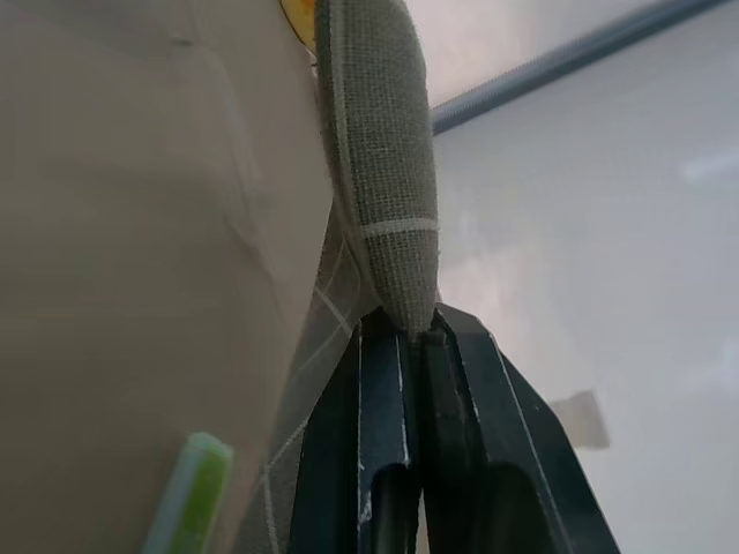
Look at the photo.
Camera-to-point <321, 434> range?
6.3 centimeters
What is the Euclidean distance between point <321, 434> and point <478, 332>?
2.9 centimeters
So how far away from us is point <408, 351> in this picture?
7.3 centimeters
